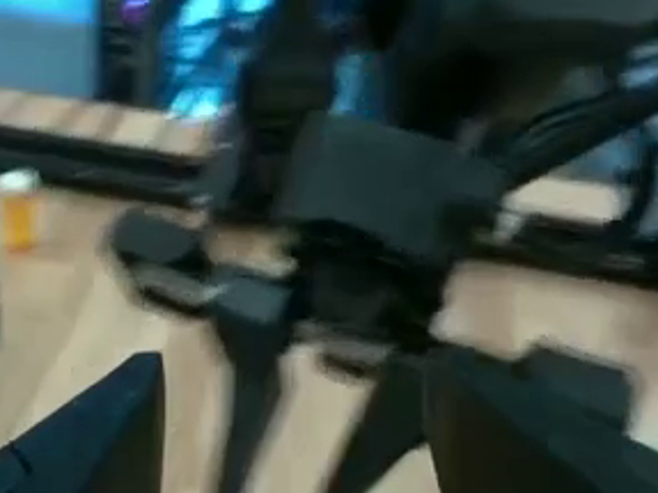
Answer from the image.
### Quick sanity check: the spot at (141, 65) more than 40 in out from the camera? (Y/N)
Y

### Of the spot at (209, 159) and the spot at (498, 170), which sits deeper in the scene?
spot at (209, 159)

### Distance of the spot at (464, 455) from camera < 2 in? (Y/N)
N

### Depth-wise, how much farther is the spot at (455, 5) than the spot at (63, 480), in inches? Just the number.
6.6

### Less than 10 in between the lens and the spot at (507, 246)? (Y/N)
N

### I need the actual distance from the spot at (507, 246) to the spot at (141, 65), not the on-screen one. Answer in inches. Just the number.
66.7

